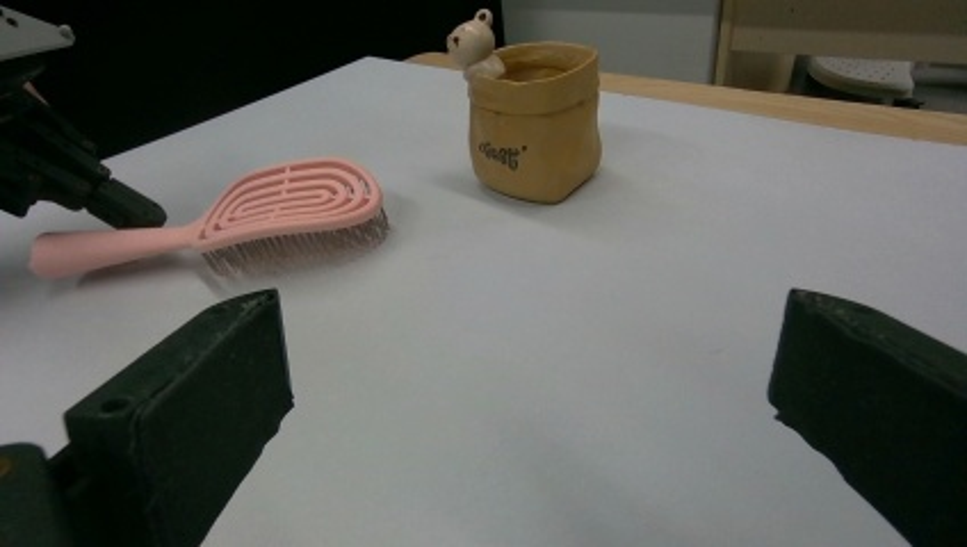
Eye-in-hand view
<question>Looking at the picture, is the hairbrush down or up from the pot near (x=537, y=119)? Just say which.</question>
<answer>down</answer>
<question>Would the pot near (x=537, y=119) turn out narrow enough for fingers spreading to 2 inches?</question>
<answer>no</answer>
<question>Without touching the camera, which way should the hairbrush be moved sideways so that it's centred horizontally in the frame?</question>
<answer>right</answer>
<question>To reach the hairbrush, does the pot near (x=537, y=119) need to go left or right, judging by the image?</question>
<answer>left</answer>
